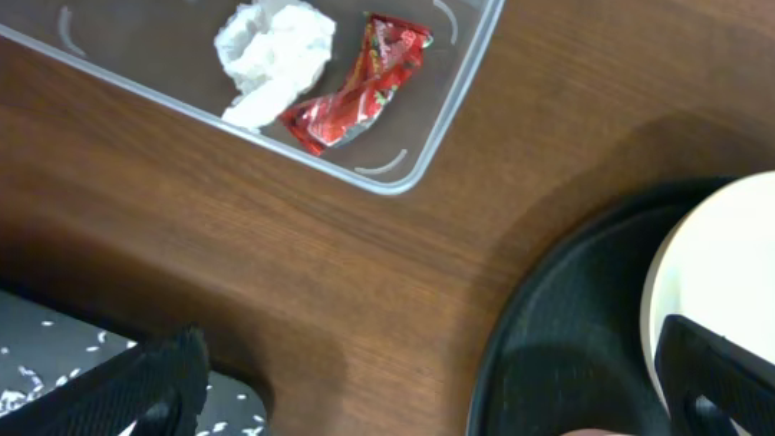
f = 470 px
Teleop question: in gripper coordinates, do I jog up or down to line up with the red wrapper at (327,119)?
down

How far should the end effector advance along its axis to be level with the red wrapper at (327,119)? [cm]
21.4 cm

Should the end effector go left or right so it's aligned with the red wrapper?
left

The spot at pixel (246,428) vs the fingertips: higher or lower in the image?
lower

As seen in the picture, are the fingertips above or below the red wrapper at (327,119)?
below

